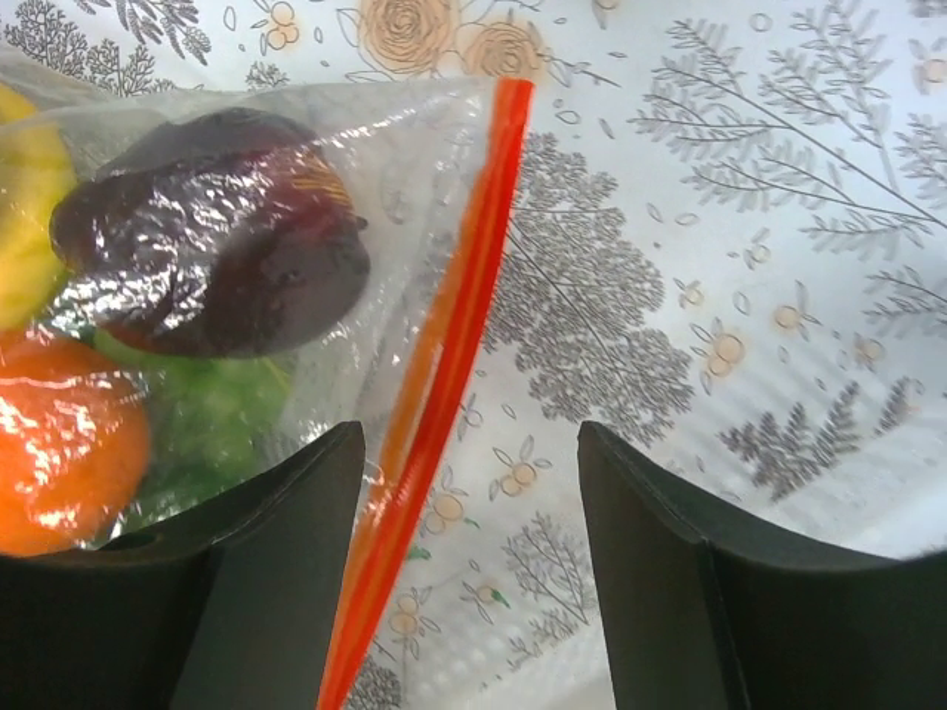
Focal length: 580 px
Operator: Should the hand be moved left or right to match up with the food at [74, 420]?
Robot: Left.
Operator: In order to align with the dark red fake fruit, should the arm translate left or right?
Robot: Left.
Operator: Could you estimate how far the food at [74, 420] is from the camera?
Robot: 17.6 centimetres.
